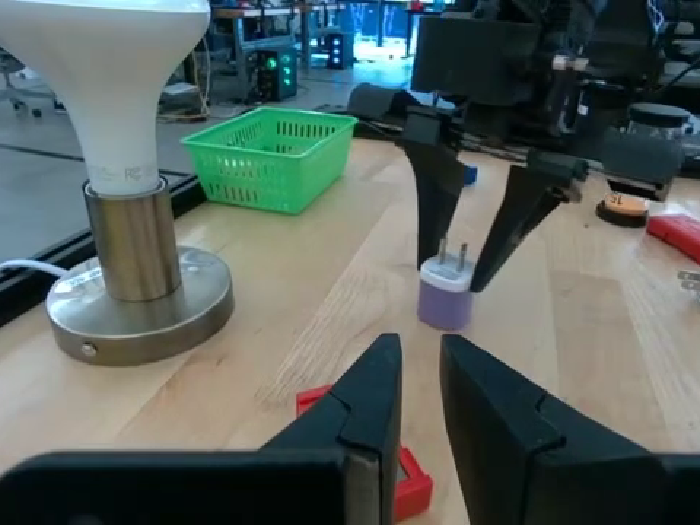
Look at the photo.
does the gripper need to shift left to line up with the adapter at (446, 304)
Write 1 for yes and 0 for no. 0
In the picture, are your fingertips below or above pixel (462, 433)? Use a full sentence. The fingertips appear above pixel (462, 433) in the picture.
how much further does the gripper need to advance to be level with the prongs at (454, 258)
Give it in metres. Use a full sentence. To be level with the prongs at (454, 258), the gripper must still advance 0.168 m.
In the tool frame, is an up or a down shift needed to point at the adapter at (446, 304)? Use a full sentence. In gripper coordinates, pointing straight at the adapter at (446, 304) requires the gripper to move down.
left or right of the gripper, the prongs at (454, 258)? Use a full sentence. To grasp the prongs at (454, 258), the jaws have to slide right.
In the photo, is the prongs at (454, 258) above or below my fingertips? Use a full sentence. The prongs at (454, 258) appears above the fingertips in the photo.
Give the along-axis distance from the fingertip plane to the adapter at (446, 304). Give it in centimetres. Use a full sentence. The approach-axis offset between the TCP and the adapter at (446, 304) is 15.1 cm.
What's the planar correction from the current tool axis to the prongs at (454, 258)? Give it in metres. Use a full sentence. To line the gripper up with the prongs at (454, 258) in its own frame, it should move 0.037 m to the right and 0.035 m down.
